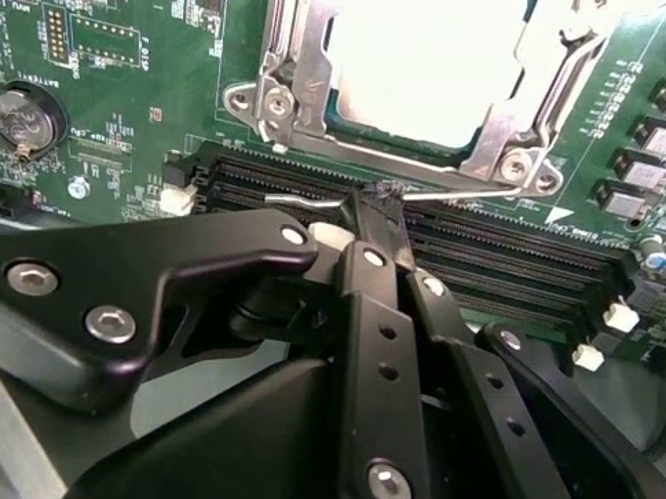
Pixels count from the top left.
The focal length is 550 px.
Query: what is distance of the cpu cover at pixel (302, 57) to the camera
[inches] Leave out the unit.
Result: 5.6
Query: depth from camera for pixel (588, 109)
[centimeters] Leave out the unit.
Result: 14.8
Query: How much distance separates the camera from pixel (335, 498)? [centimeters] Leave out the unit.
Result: 6.2
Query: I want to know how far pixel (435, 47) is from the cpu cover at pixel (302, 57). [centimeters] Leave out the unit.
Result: 3.4
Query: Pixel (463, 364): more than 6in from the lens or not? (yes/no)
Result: No.
